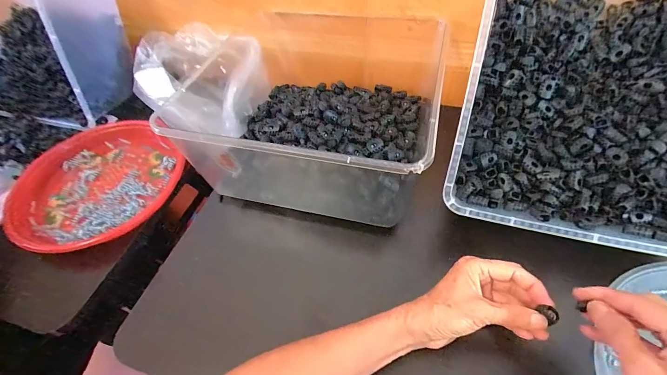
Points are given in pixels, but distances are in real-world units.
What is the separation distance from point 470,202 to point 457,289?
0.329ft

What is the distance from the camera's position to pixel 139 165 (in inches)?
20.99

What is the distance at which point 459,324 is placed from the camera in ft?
0.950

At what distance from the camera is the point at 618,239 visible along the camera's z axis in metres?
0.322

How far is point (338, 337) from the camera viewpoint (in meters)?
0.294

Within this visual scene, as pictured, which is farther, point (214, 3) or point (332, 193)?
point (214, 3)

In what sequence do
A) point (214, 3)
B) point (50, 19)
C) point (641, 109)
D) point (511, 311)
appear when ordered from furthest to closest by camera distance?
1. point (214, 3)
2. point (50, 19)
3. point (641, 109)
4. point (511, 311)

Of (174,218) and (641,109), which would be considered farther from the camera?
(174,218)

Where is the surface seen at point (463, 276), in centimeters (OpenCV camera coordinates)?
(12.3, 8.3, 30.9)

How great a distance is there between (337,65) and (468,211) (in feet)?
1.202

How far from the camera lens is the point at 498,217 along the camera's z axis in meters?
0.345

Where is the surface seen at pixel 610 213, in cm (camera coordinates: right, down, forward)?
(28.8, 2.7, 34.1)

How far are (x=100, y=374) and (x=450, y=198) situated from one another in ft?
4.924

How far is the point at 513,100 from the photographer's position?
0.394 metres

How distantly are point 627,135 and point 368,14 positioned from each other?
0.366 meters

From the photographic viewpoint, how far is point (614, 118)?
357mm

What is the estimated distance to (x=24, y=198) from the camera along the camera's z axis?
531mm

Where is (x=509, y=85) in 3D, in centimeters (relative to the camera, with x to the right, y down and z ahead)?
(21.2, -12.2, 39.5)

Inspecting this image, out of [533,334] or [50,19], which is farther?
[50,19]

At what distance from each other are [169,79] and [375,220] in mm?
458

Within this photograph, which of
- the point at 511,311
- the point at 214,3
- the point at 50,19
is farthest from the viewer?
the point at 214,3

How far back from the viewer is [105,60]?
2.024 feet

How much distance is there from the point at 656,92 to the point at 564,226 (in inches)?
7.35
